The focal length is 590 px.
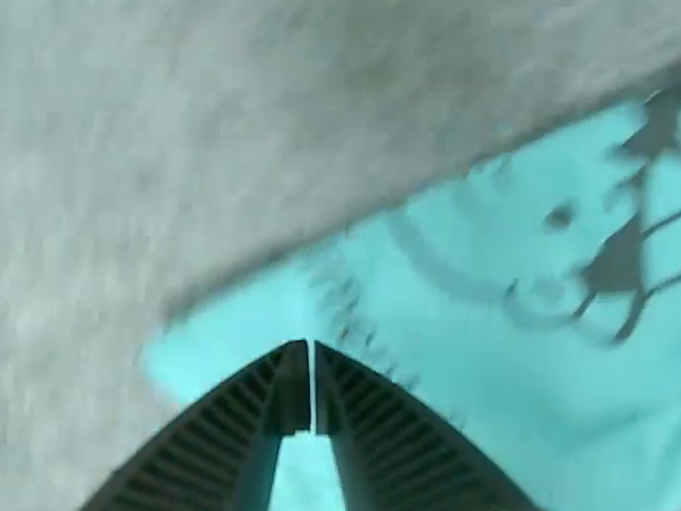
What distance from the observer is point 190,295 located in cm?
21.5

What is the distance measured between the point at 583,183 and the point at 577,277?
0.033 meters

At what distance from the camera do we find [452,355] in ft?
0.708

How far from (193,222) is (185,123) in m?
0.034

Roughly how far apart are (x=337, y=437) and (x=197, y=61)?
142 mm

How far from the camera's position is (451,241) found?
20.7 cm

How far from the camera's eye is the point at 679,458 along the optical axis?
0.695ft

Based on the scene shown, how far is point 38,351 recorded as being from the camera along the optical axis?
8.68 inches

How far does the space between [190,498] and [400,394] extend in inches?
1.69

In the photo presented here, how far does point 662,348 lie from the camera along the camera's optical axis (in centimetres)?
20.5

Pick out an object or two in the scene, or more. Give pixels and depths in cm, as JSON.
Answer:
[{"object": "teal shirt", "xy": [541, 400], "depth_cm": 21.7}]

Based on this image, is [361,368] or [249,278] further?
[249,278]

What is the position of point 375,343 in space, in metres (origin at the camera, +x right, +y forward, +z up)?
(0.013, 0.215, -0.032)

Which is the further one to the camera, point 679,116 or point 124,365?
point 124,365

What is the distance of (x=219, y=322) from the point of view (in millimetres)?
215

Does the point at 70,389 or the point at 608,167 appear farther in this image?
the point at 70,389

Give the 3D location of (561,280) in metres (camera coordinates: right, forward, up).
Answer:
(0.078, 0.206, -0.009)

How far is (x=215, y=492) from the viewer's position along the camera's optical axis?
8.7 cm
